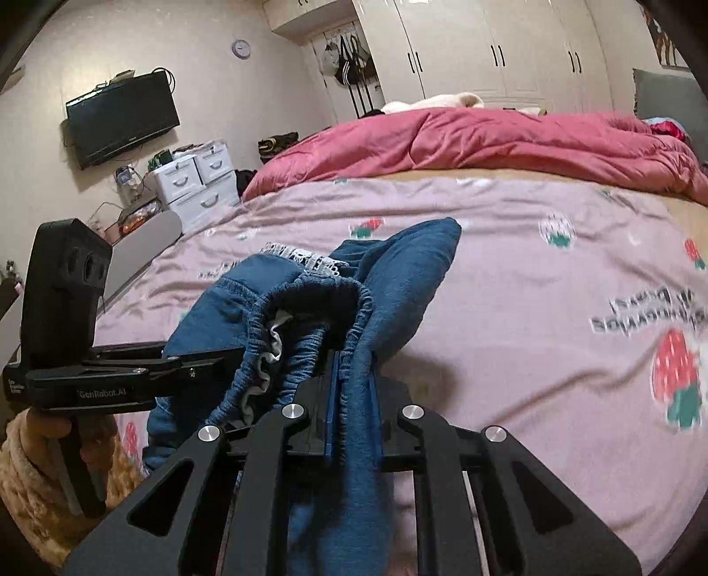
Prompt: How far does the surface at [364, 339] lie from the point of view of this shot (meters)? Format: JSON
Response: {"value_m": 0.109}

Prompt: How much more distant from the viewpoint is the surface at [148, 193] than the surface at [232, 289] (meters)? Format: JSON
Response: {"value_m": 0.989}

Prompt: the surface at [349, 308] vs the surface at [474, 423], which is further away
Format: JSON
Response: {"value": "surface at [474, 423]"}

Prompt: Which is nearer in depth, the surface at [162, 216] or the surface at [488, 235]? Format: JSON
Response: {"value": "surface at [488, 235]"}

